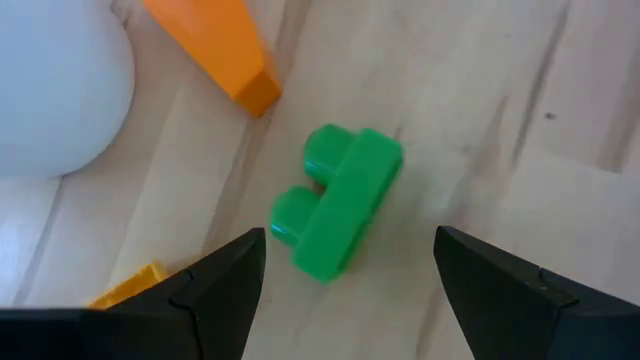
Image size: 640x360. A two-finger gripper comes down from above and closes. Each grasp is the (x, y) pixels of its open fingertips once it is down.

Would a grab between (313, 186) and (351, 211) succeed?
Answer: No

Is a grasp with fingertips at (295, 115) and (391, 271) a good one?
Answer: Yes

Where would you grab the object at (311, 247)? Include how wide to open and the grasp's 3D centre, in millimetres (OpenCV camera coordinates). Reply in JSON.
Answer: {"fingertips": [[278, 166], [389, 226]], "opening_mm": 60, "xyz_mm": [5, 6, 152]}

